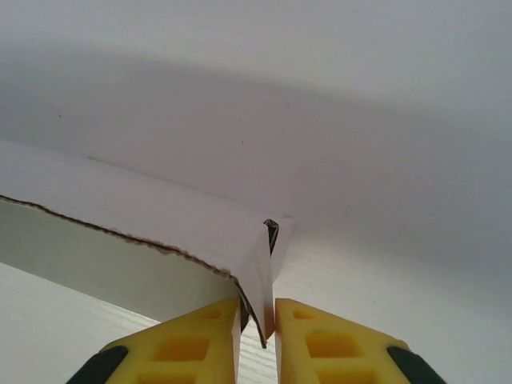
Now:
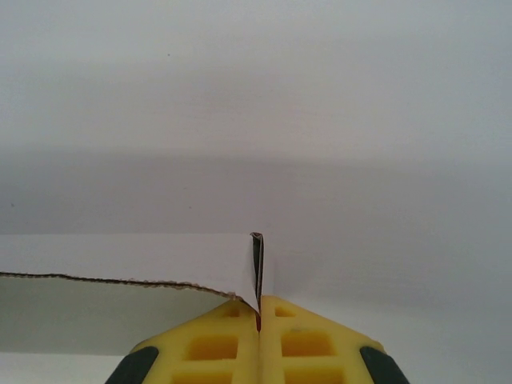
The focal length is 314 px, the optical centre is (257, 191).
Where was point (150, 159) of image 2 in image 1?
[207, 76]
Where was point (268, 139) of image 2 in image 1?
[346, 68]
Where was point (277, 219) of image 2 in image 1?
[341, 164]
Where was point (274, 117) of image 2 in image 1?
[358, 41]
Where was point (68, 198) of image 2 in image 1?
[117, 109]
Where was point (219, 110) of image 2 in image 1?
[292, 24]
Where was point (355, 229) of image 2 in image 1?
[429, 188]
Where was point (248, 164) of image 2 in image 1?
[318, 96]
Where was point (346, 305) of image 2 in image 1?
[402, 266]
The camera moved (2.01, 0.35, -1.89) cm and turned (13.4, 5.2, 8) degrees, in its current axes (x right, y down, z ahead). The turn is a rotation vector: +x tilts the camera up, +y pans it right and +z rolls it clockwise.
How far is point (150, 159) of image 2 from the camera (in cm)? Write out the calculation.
In image 1: (207, 76)
Lens distortion: small
With the camera's turn undone = (207, 76) rotated by (-13.4, -5.2, -8) degrees = (171, 162)
Shift in x = 171 - 150 = 21 px
Pixels from centre = 171 - 257 = -86 px
Depth = (focal length * move right - pixels from centre * move ahead) / shift = (314 * 2.01 - (-86) * (-1.89)) / 21 = (631.14 - 162.54) / 21 = 468.6 / 21 = 22.3 cm
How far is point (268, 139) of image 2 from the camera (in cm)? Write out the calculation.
In image 1: (346, 68)
Lens distortion: small
With the camera's turn undone = (346, 68) rotated by (-13.4, -5.2, -8) degrees = (300, 140)
Shift in x = 300 - 268 = 32 px
Pixels from centre = 300 - 257 = 43 px
Depth = (focal length * move right - pixels from centre * move ahead) / shift = (314 * 2.01 - 43 * (-1.89)) / 32 = (631.14 - (-81.27)) / 32 = 712.41 / 32 = 22.3 cm
